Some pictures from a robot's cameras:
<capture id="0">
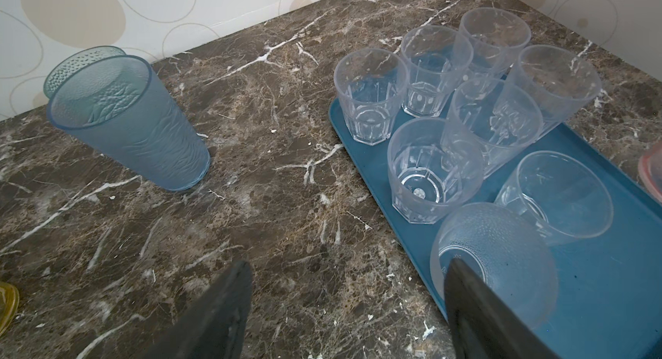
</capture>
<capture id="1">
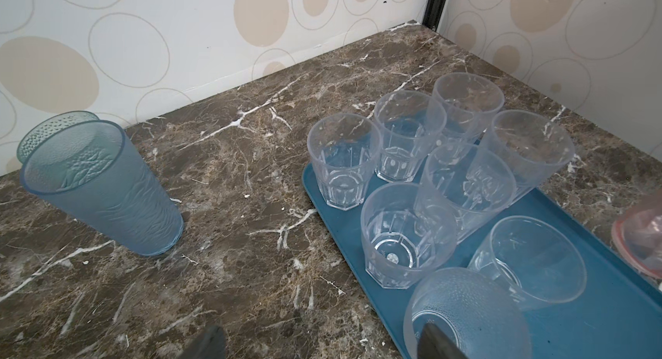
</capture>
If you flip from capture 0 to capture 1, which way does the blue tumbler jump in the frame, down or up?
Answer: Down
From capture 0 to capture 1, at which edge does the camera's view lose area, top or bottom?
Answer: Bottom
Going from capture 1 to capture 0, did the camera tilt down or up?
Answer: Down
